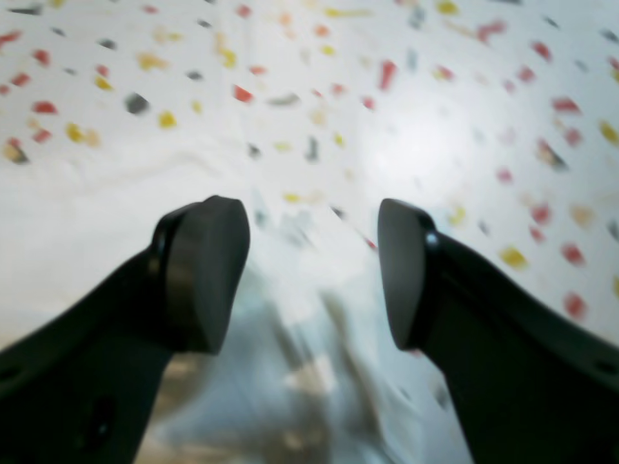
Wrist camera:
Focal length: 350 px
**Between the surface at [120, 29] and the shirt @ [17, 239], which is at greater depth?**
surface at [120, 29]

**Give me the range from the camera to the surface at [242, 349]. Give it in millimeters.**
179

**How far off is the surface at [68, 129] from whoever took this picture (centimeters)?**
21.1

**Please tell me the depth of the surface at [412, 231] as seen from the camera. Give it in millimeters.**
90

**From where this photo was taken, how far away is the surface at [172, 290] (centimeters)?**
7.9

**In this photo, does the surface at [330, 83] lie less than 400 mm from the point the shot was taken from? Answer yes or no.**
yes

